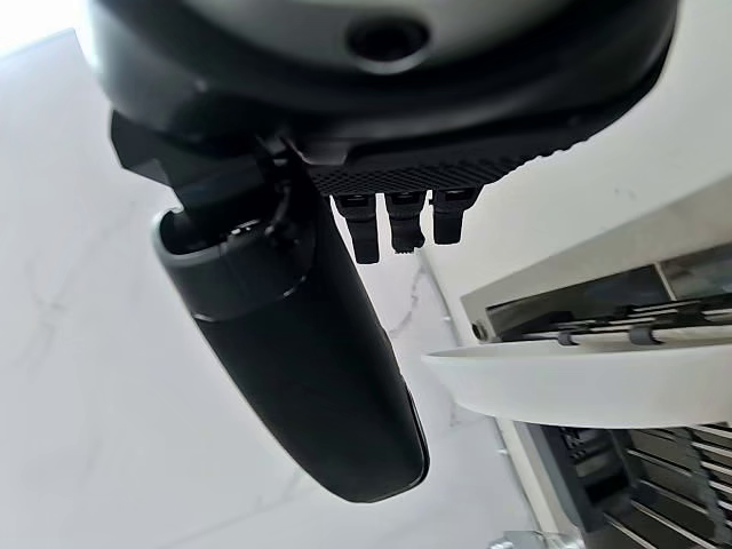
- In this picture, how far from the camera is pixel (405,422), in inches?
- I'd estimate 3.3 inches.
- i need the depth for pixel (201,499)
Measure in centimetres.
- 49.3 centimetres, roughly.
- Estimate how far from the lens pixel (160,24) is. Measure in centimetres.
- It's about 4.0 centimetres away.
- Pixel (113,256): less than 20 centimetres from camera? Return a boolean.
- False
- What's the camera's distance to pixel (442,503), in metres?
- I'd estimate 0.497 metres.
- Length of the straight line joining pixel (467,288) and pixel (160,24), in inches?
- ~18.3 inches
